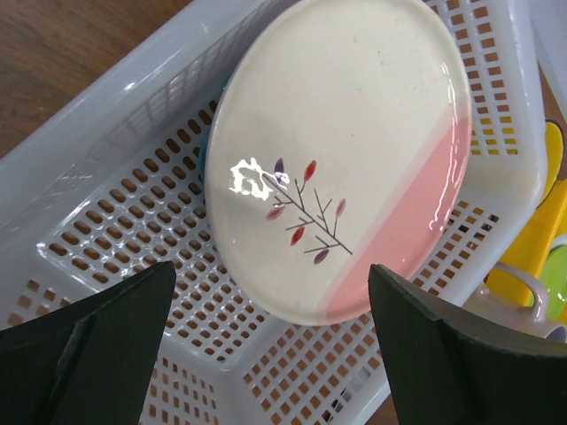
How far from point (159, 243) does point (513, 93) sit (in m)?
0.267

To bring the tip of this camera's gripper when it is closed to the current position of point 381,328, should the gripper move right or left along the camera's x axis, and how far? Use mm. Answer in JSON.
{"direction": "right", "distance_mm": 43}

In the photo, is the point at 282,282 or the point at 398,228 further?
the point at 398,228

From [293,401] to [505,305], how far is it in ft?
0.940

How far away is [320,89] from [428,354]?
0.471 ft

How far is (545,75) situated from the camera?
17.07 inches

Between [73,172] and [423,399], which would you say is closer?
[423,399]

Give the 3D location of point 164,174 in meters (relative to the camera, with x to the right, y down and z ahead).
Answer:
(-0.083, -0.027, 0.228)

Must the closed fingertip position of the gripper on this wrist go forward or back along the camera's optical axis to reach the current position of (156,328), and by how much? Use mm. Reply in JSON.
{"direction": "back", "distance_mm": 20}

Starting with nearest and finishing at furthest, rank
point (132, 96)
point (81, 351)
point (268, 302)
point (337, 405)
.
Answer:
point (81, 351) → point (132, 96) → point (268, 302) → point (337, 405)

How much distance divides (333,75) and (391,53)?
0.044 m

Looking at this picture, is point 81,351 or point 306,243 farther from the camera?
point 306,243

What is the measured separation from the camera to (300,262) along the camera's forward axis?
8.56 inches

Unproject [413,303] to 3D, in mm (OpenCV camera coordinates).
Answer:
(35, 25, 98)

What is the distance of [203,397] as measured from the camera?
261 millimetres

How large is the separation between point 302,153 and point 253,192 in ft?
0.117

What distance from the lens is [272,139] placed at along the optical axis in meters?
0.180

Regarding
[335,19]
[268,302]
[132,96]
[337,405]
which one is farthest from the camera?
[337,405]

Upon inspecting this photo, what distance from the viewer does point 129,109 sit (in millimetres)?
122

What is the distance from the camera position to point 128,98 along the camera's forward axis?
11.9 centimetres

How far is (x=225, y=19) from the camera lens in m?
0.128

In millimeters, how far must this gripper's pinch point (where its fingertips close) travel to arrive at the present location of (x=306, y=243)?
70

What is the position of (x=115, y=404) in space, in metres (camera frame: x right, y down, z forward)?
(-0.050, 0.054, 0.097)

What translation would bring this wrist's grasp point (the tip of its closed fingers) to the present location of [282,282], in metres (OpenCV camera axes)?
(0.004, 0.017, 0.065)

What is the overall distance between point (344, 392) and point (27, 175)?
0.243 metres

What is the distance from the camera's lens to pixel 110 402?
9.5 centimetres

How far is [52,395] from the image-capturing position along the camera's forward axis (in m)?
0.071
